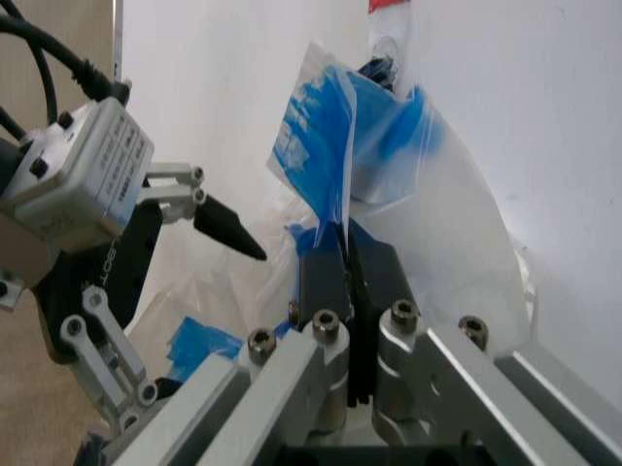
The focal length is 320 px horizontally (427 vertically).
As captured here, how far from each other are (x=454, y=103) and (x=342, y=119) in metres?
0.175

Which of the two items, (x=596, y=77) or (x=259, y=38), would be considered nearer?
(x=596, y=77)

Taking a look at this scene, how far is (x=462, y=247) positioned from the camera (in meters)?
0.232

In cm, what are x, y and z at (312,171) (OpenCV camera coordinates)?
(0.2, -2.2, 14.9)

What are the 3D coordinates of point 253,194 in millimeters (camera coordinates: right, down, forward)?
(-80, -43, 457)

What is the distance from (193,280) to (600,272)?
54.3 cm

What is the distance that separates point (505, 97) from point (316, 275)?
0.224m

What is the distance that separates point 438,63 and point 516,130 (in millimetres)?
80

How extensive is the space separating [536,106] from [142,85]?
77.7 cm

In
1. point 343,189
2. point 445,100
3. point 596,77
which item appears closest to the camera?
point 343,189

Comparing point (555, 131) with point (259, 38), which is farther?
point (259, 38)

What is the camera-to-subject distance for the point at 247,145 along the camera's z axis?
0.466 metres

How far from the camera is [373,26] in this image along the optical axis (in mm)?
320

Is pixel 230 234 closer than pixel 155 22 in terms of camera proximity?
Yes

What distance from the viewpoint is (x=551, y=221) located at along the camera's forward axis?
22.6 centimetres

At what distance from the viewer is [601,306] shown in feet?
0.685

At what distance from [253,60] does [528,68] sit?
343mm

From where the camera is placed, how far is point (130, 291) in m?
0.187

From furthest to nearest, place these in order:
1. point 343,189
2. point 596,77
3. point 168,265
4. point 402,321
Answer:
1. point 168,265
2. point 596,77
3. point 343,189
4. point 402,321

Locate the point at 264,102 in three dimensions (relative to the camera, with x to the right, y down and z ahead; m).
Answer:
(-0.060, -0.138, 0.439)

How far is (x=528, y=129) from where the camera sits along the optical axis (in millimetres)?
235

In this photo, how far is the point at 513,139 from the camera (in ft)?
0.793

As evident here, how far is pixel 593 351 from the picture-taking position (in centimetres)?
21.2
